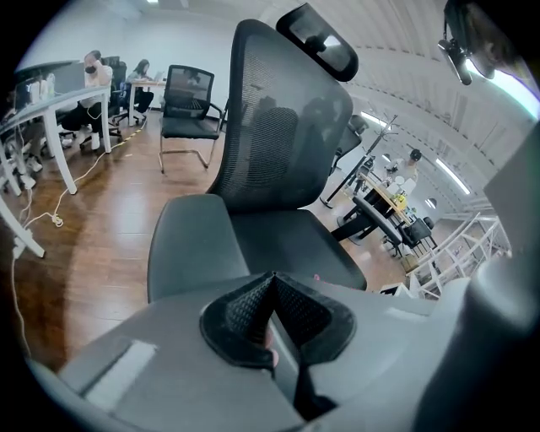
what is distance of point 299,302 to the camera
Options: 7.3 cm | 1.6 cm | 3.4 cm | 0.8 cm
7.3 cm

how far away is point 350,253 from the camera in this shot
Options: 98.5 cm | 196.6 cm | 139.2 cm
139.2 cm

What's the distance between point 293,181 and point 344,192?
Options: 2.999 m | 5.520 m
2.999 m

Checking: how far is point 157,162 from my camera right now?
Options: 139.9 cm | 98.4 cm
98.4 cm

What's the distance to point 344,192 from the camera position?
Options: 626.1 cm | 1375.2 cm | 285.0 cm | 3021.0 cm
285.0 cm

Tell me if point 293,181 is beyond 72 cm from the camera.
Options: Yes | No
No

